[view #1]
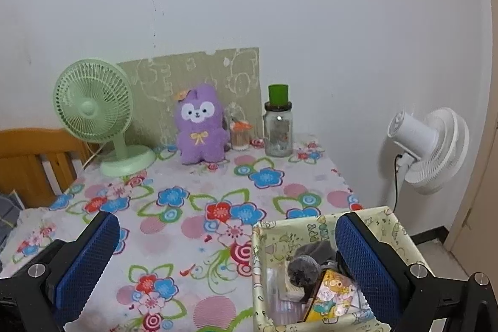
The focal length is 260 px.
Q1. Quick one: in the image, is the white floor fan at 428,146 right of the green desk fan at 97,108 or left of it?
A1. right

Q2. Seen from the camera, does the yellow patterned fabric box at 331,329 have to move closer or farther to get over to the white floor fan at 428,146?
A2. farther

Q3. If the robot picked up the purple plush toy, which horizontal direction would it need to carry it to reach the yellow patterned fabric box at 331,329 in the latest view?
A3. right

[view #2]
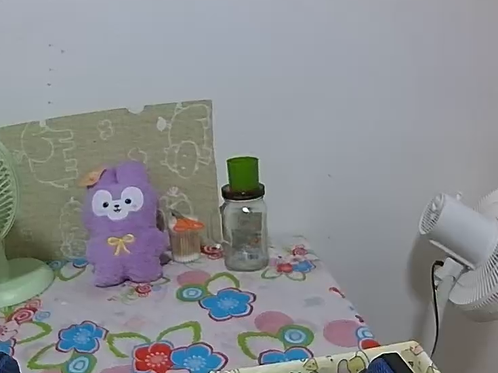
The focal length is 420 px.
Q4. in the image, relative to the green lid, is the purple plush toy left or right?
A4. left

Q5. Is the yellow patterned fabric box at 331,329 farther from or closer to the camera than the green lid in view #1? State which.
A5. closer

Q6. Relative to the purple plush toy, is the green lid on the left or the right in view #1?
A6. right

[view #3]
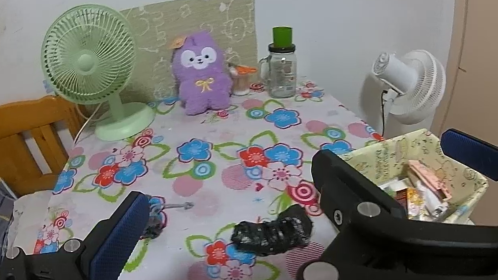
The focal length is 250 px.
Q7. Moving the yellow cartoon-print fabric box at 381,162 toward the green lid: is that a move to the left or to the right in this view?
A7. left

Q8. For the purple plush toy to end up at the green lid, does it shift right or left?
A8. right

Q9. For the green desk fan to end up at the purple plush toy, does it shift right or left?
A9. right

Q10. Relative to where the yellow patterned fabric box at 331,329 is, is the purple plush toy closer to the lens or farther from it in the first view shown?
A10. farther

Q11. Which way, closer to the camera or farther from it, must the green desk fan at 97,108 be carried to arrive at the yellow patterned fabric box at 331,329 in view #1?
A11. closer

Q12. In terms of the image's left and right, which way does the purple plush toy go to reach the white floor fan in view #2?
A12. right

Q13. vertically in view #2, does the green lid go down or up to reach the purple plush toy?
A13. down

